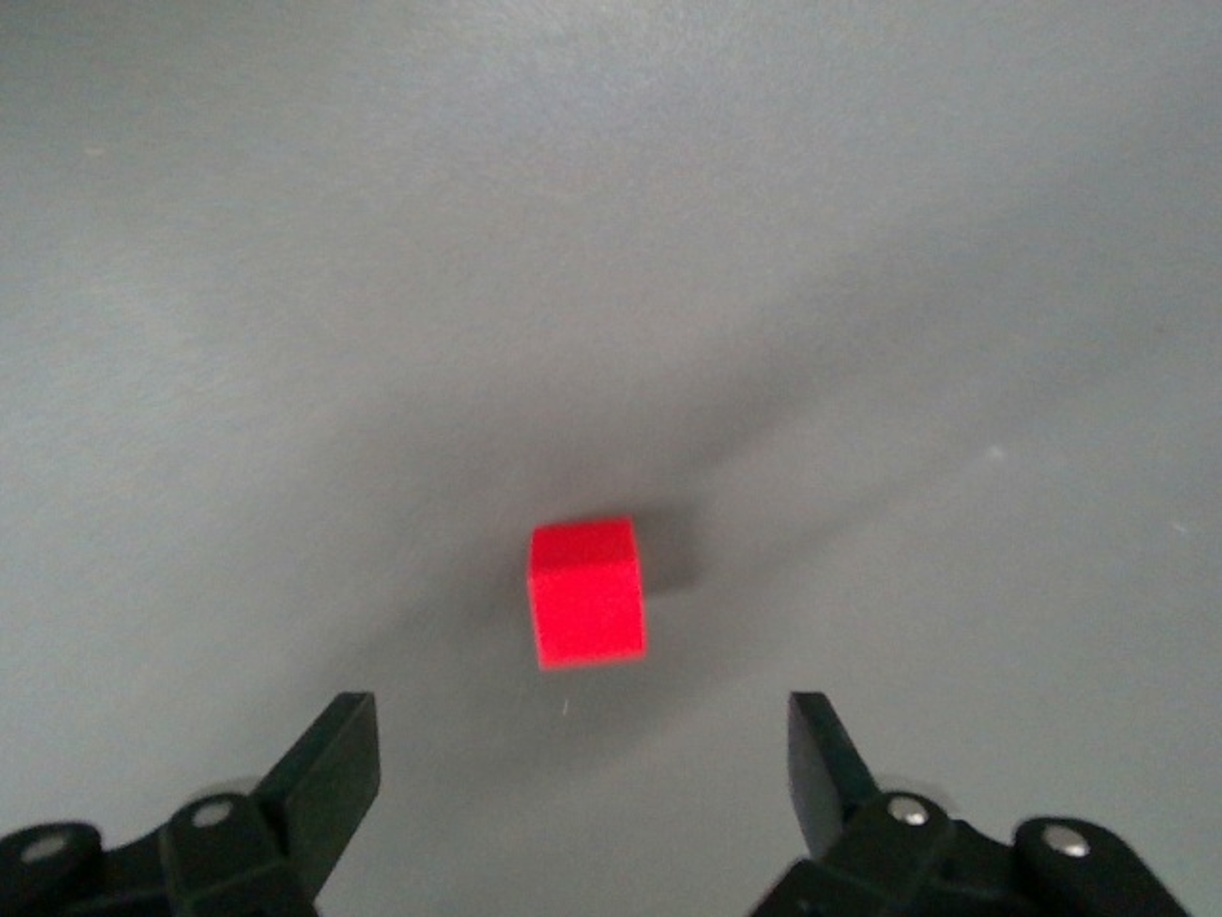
Input: Please tell me how long the red cube is. Give it in cm. Roughly is fine. Number only.
Output: 5
Input: Estimate how far from the lens the red cube is. Give it in cm. Roughly is fine. Number only.
Output: 22
Input: The red cube — how wide is it in reality (cm)? Roughly is fine. Number only.
Output: 3
